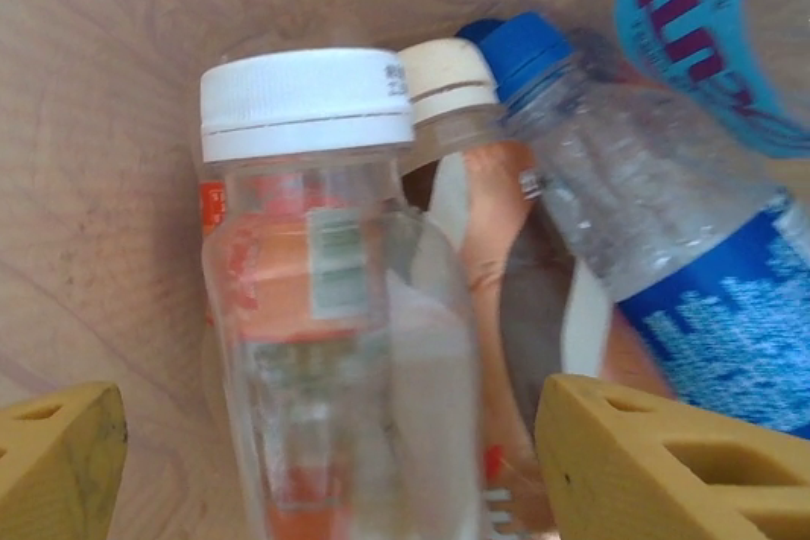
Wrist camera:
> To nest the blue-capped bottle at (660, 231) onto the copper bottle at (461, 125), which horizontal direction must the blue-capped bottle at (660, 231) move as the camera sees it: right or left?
left
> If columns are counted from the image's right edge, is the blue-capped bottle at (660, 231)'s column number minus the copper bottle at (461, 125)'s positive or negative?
negative
